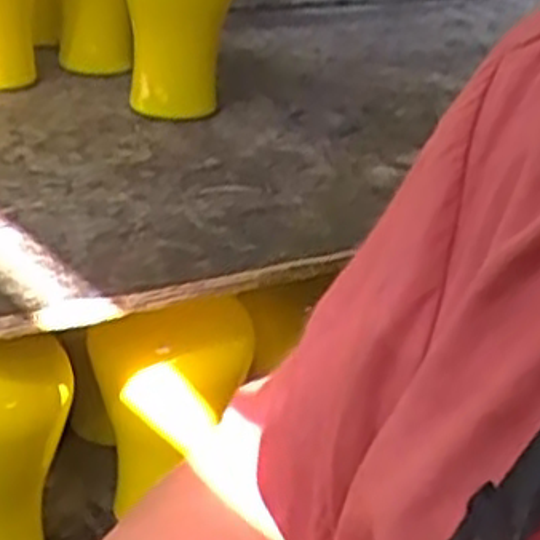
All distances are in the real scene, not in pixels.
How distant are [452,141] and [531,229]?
0.04 metres

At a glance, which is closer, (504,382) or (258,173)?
(504,382)

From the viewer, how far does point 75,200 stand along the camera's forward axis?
23.85 inches

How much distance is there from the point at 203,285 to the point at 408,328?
0.24m

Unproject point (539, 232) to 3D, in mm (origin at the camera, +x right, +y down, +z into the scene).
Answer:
(62, -8, 239)

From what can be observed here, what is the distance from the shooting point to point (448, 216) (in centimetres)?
27.4

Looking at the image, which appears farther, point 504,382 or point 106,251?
point 106,251

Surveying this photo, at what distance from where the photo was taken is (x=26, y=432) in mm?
534

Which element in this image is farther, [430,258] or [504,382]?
[430,258]

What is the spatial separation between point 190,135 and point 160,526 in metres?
0.42

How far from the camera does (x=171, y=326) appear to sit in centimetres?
58.8

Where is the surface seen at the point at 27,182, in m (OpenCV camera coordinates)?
(-0.153, -0.055, 0.625)

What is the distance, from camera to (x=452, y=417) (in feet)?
0.80

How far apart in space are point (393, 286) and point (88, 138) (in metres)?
0.48

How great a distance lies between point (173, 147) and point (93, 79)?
0.21m

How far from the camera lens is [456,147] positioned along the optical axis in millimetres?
274

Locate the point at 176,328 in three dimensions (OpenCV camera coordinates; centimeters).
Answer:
(-5.6, 3.5, 59.1)

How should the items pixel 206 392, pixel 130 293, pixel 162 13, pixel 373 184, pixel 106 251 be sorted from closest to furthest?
pixel 130 293, pixel 106 251, pixel 206 392, pixel 373 184, pixel 162 13

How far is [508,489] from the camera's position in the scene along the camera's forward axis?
226 millimetres

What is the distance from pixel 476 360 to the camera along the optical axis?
24.3 cm

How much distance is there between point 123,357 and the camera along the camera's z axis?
1.891 ft

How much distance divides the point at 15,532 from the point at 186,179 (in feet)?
0.82

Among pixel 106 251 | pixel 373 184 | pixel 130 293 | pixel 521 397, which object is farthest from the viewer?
pixel 373 184
